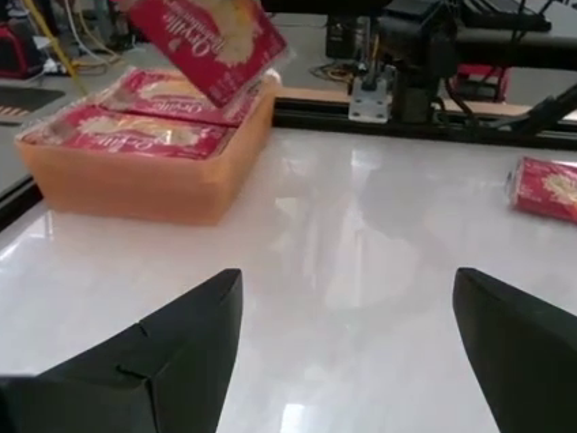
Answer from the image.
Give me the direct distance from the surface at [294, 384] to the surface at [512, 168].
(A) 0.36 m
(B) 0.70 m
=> (A) 0.36 m
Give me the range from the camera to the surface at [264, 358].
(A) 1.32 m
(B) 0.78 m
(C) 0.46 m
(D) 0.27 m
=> (D) 0.27 m
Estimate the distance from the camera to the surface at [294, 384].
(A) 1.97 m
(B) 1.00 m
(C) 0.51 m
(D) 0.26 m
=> (D) 0.26 m
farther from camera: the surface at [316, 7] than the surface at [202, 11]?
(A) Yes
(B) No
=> (A) Yes
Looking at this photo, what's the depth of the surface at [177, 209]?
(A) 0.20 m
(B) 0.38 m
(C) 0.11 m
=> (B) 0.38 m
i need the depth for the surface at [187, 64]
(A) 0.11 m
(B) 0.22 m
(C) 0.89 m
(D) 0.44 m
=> (D) 0.44 m
